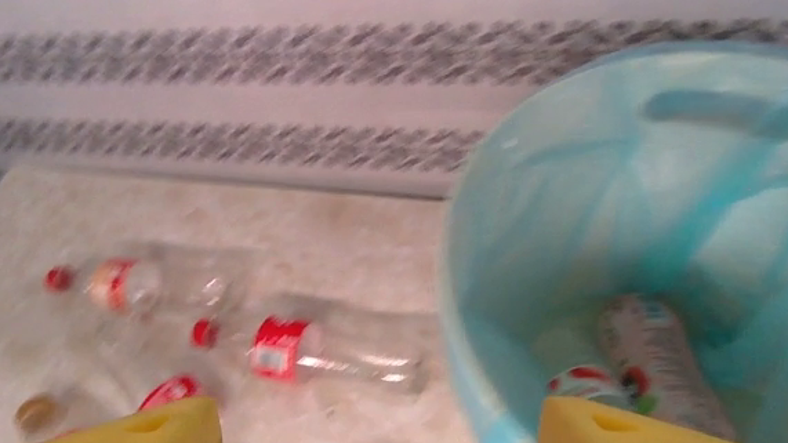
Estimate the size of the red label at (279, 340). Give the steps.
Actual size ≈ 5.5 cm
Opposite edges: (270, 377), (284, 321)
Size in pixels = √((284 − 270)² + (377 − 321)²) = 58 px
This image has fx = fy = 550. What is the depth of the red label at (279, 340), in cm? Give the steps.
Depth = focal length × actual size / size in pixels = 550 × 5.5 / 58 = 52.2 cm
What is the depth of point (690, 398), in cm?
39.5
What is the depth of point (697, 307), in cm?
44.4
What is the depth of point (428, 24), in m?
0.467
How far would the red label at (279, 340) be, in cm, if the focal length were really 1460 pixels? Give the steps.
Depth = focal length × actual size / size in pixels = 1460 × 5.5 / 58 = 138.4 cm
